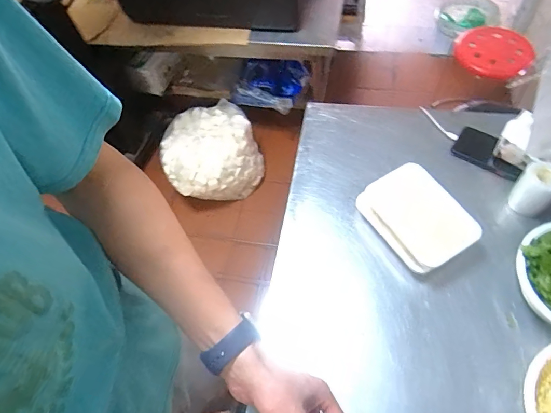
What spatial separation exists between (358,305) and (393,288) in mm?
60

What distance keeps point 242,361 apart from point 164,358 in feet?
0.366

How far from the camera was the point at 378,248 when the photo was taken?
645 millimetres

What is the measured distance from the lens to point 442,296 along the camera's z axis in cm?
59.6

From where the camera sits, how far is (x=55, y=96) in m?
0.310

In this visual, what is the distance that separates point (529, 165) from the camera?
0.620m

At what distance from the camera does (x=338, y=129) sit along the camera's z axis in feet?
2.622

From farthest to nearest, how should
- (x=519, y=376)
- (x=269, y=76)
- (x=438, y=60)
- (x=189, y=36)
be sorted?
(x=438, y=60) → (x=269, y=76) → (x=189, y=36) → (x=519, y=376)

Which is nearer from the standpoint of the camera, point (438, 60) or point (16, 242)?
point (16, 242)

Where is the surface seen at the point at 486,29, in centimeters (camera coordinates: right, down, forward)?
(81.8, -68.6, 146.2)

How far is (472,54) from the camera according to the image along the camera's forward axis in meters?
1.457

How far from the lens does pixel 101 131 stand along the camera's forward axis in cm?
35.2

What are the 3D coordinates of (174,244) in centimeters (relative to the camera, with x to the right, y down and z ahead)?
(-9.7, 3.7, 39.2)

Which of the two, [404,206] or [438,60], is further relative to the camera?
[438,60]

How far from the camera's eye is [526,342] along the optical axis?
55.3 centimetres

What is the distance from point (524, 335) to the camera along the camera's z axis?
0.558 metres

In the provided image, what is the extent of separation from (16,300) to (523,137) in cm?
71.1

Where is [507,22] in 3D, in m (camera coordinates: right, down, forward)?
(1.239, -0.983, 2.006)

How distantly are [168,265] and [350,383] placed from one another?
33.3 cm

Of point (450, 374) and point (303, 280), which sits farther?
point (303, 280)

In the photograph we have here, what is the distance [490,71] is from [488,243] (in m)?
1.087

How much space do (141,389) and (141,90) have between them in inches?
66.30

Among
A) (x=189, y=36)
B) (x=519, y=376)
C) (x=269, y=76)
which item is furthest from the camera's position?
(x=269, y=76)
